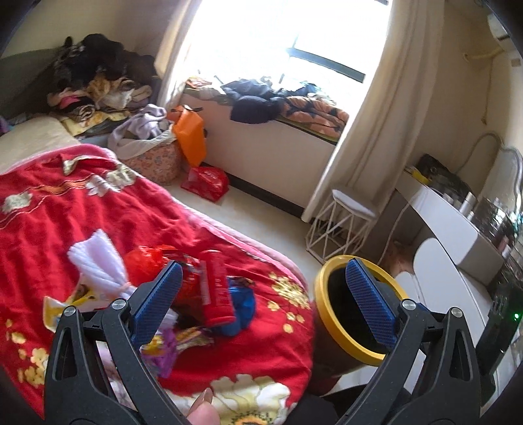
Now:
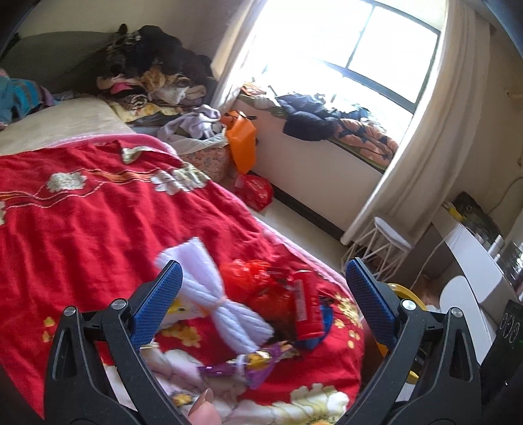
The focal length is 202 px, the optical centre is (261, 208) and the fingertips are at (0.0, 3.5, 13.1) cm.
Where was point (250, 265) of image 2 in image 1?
[152, 251]
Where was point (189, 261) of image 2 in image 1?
[96, 252]
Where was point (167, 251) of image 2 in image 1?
[77, 245]
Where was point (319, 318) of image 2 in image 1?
[225, 301]
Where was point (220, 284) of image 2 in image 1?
[123, 271]
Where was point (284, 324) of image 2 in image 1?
[193, 309]
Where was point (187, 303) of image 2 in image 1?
[96, 291]
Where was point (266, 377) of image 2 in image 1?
[172, 365]
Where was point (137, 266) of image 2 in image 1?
[67, 265]
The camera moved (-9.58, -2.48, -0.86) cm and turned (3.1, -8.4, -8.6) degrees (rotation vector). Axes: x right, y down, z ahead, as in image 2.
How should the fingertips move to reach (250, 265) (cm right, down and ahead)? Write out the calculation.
Match in image 1: (152, 251)
Lens distortion: too large to triangulate
Estimated depth: about 24.8 cm
Right of the camera: about -1.4 cm
Down from the camera: about 7.3 cm
Offset = (right, down, depth) - fingertips = (-1.4, 7.3, 24.8) - (0.0, 3.5, 13.1) = (-1.4, 3.8, 11.7) cm
Would closing now pinch that exact spot? no
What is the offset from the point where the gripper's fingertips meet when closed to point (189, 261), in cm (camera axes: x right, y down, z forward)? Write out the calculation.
Match in image 1: (96, 252)
Lens distortion: too large to triangulate
Estimated depth: about 21.1 cm
Right of the camera: about -8.0 cm
Down from the camera: about 5.9 cm
Offset = (right, down, depth) - fingertips = (-8.0, 5.9, 21.1) - (0.0, 3.5, 13.1) = (-8.0, 2.4, 8.0) cm
Would closing now pinch that exact spot? no
